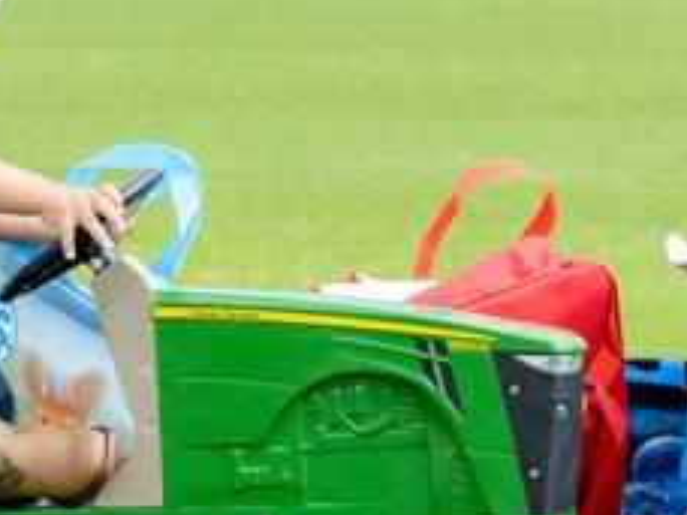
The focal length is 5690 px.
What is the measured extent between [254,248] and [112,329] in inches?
399

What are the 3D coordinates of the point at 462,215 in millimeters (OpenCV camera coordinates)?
(429, -152, 20485)

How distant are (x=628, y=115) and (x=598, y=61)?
6017mm

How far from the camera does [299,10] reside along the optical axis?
41.4 m

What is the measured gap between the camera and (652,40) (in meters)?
36.6

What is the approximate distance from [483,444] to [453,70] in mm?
24073

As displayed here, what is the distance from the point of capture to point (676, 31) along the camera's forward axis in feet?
125

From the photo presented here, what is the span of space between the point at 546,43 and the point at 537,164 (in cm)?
1257

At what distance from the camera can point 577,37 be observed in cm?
3696

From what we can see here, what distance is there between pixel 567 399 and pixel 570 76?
76.8 feet

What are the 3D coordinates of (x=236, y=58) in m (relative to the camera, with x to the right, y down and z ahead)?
(-0.63, -1.17, 33.32)

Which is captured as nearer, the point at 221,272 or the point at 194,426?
the point at 194,426

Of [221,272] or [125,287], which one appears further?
[221,272]

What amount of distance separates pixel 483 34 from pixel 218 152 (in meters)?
13.5

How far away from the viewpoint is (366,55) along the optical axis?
33927 millimetres

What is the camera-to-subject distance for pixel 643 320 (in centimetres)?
1591

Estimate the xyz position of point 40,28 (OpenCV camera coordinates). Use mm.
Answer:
(-2025, -1531, 38041)

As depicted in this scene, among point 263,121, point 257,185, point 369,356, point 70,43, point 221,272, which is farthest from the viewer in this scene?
point 70,43

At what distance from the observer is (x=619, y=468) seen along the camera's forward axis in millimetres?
8974

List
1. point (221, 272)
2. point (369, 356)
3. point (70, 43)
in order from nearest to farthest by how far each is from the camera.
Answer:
1. point (369, 356)
2. point (221, 272)
3. point (70, 43)

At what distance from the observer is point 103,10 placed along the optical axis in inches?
1629

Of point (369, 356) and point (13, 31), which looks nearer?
point (369, 356)

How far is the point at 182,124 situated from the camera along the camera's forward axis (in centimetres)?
2633
